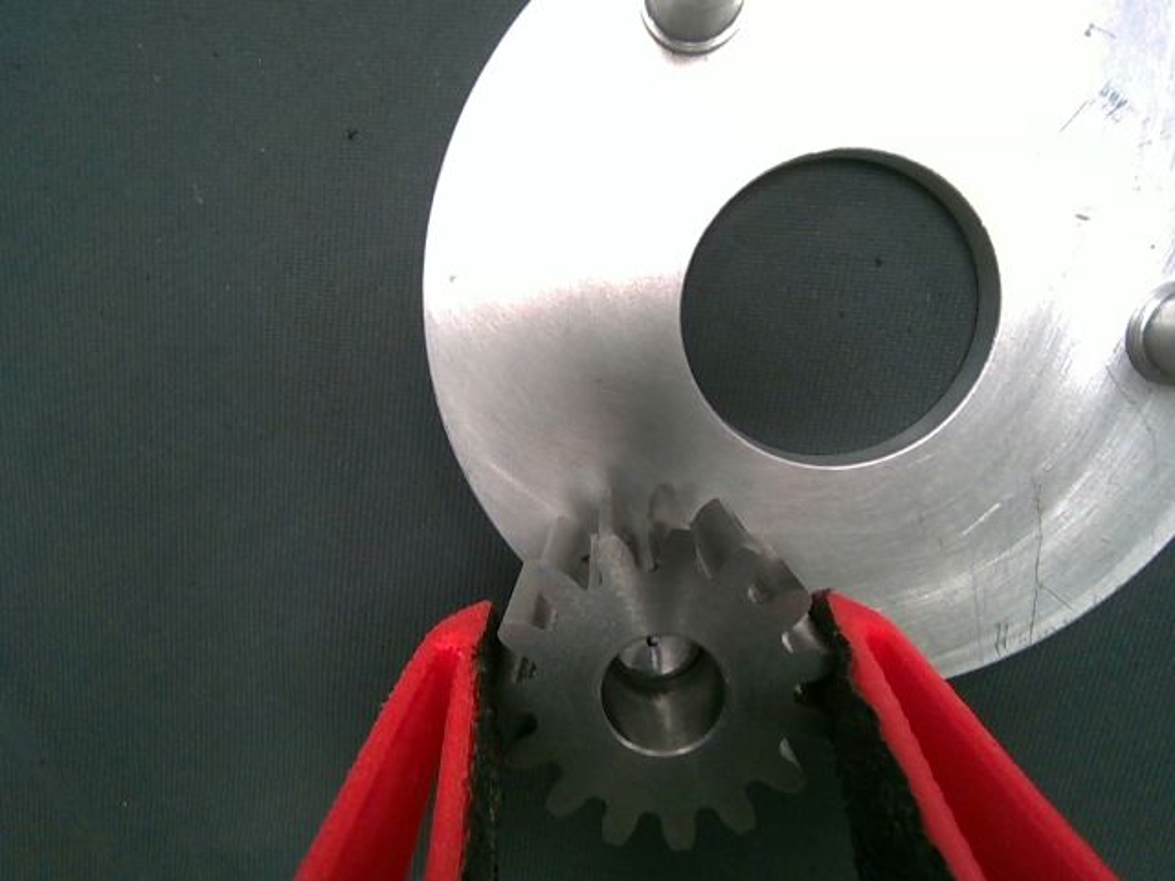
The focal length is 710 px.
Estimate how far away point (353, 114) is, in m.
0.120
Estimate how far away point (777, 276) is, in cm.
12.1
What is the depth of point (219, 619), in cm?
14.4
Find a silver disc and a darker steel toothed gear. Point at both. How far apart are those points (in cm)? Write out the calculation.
Silver disc: pixel (601, 145), depth ~ 11.3 cm
Darker steel toothed gear: pixel (694, 705), depth ~ 8.8 cm
Offset across the image ~ 8.1 cm
Depth offset = 11.3 - 8.8 = 2.5 cm
Distance = sqrt(offset across the image**2 + depth offset**2) = sqrt(8.1**2 + 2.5**2) = 8.5 cm
